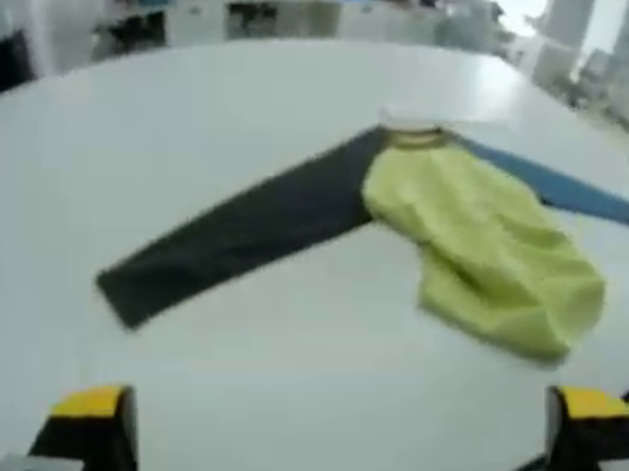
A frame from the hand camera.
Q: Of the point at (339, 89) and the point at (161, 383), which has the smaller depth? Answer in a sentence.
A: The nearer one is the point at (161, 383).
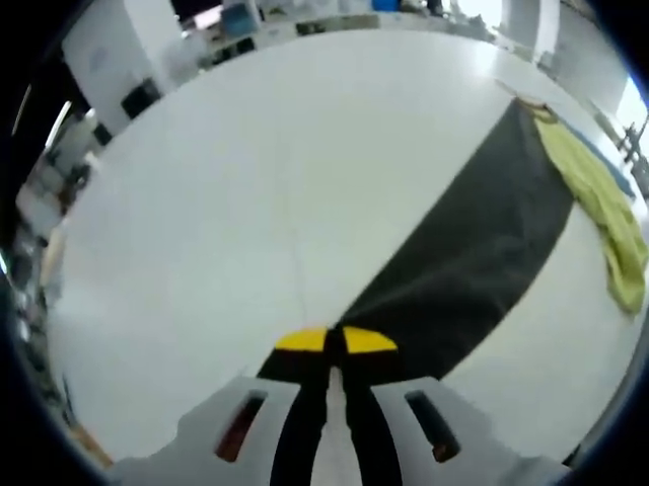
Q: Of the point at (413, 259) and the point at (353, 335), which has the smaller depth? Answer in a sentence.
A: The nearer one is the point at (353, 335).
